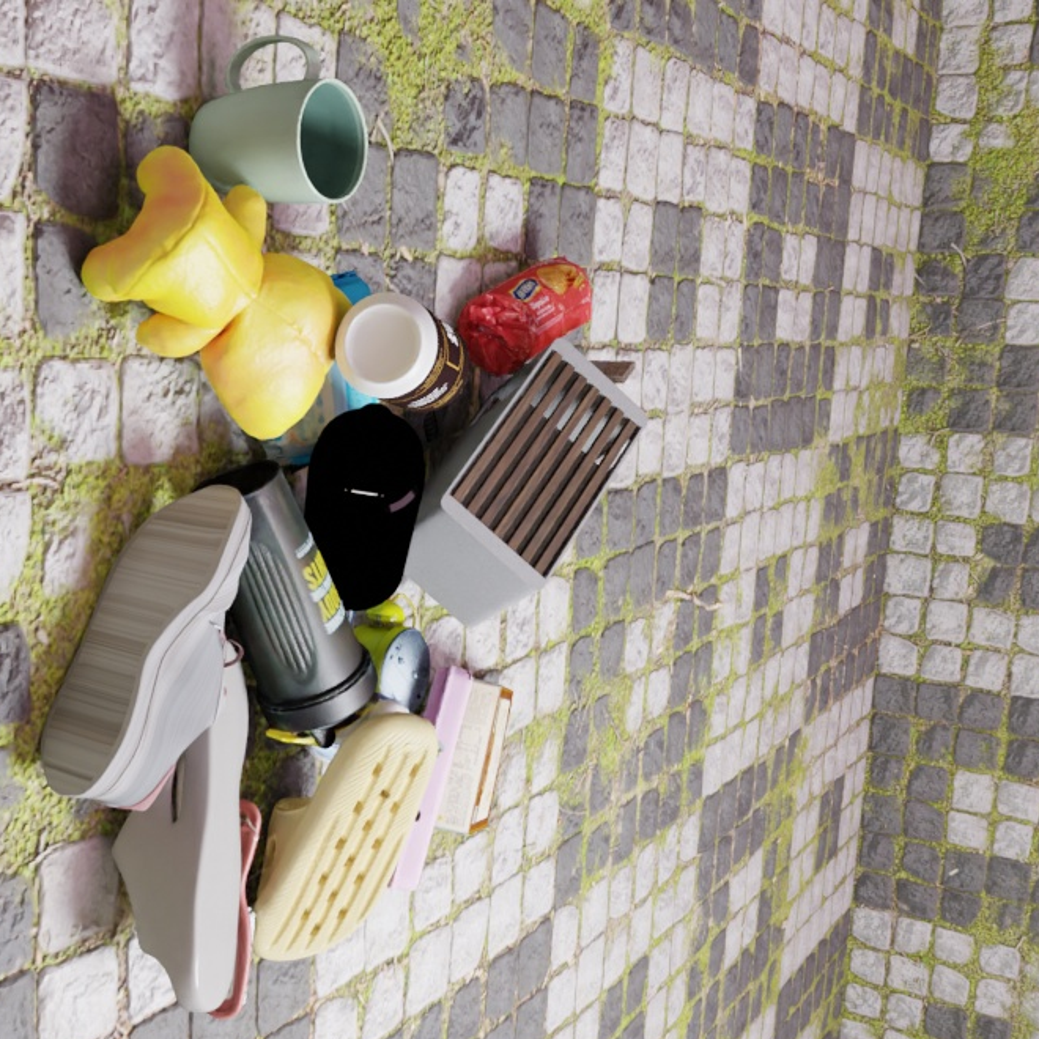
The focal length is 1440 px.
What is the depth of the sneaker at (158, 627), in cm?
99.0
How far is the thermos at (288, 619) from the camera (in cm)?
108.6
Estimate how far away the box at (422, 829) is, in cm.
130.1
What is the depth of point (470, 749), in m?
1.373
